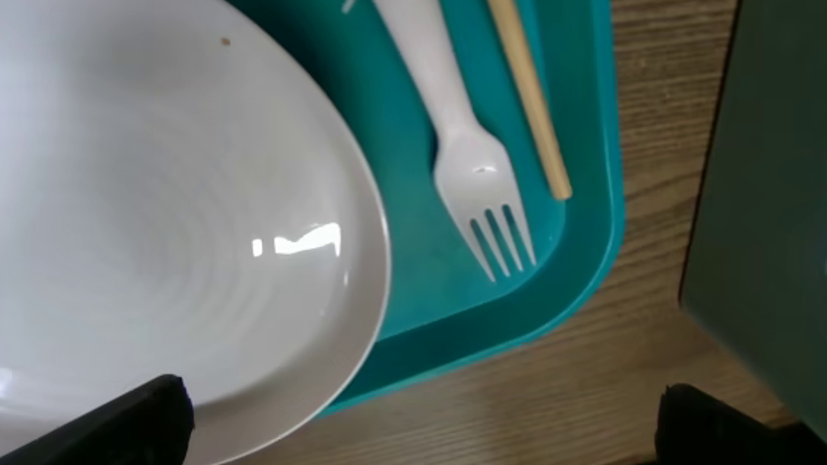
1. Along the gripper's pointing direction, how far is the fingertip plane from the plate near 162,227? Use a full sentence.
Ignoring sideways offset, the plate near 162,227 is ahead of the fingertips along the gripper's pointing direction by 0.067 meters.
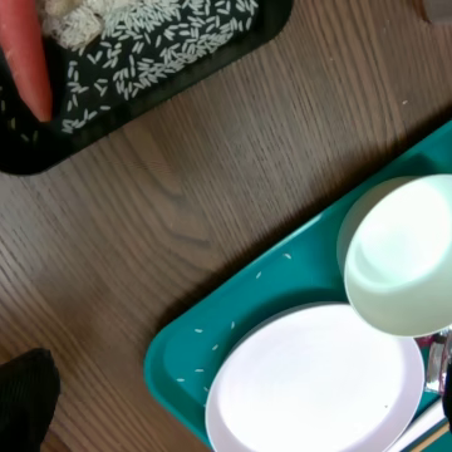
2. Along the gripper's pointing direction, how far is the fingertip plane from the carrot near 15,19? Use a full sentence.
Ignoring sideways offset, the carrot near 15,19 is ahead of the fingertips along the gripper's pointing direction by 0.155 meters.
